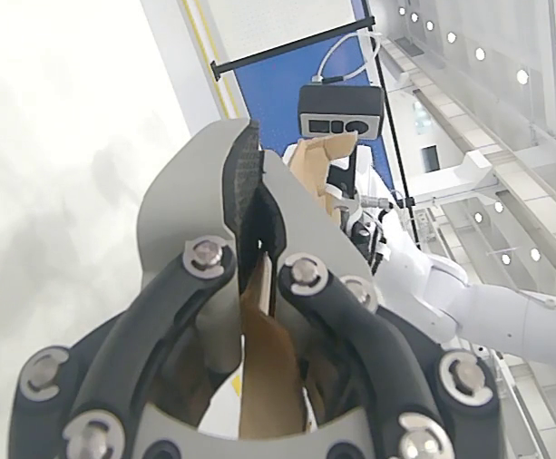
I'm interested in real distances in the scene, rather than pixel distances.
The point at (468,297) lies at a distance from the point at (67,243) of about 51.1 cm.
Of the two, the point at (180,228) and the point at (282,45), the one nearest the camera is the point at (180,228).
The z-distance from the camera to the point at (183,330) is 8.4 cm.
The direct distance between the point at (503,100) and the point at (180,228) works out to 722.0 cm.
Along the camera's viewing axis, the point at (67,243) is 34.4 cm out.
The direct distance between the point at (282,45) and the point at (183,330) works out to 309.3 cm.
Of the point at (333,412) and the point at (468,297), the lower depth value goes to the point at (333,412).
